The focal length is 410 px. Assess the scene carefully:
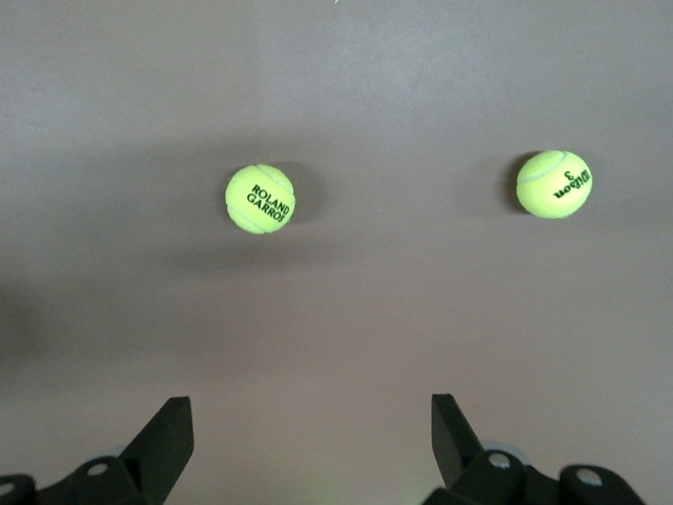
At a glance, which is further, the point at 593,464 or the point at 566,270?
the point at 593,464

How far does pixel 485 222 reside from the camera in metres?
0.46

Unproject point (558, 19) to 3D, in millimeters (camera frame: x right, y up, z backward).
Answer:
(212, 226, -389)

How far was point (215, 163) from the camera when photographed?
16.71 inches

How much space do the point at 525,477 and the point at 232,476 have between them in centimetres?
57.5

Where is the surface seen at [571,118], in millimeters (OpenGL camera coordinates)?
(243, 142, -421)

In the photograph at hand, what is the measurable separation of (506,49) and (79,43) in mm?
411

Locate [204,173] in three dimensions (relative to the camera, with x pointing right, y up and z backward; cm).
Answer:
(-14.1, 8.5, -42.7)

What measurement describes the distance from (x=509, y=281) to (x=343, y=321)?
204mm

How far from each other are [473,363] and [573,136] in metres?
0.29

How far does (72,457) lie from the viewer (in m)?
0.55

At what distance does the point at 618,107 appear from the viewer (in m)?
0.42

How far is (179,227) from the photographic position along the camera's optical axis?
447mm

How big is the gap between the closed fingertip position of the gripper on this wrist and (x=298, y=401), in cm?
39.3

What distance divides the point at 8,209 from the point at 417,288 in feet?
1.51

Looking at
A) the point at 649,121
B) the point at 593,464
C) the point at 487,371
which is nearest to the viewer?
the point at 649,121

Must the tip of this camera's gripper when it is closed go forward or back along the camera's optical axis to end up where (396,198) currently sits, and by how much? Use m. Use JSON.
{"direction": "forward", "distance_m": 0.280}

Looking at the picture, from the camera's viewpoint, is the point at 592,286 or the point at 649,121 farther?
the point at 592,286

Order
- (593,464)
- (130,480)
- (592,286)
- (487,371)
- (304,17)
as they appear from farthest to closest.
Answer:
(593,464) → (487,371) → (592,286) → (304,17) → (130,480)

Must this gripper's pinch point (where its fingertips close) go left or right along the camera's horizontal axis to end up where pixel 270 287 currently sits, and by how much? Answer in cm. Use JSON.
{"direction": "left", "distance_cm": 6.9}

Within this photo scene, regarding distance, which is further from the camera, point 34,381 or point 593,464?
point 593,464

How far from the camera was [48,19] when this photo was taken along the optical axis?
375 mm

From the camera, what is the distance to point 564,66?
0.40 meters

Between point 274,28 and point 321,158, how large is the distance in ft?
0.42

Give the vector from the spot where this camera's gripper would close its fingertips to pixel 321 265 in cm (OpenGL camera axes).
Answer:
(-0.9, 4.7, -30.4)

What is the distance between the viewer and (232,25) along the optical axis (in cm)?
38.1

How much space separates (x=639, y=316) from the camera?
0.51 meters
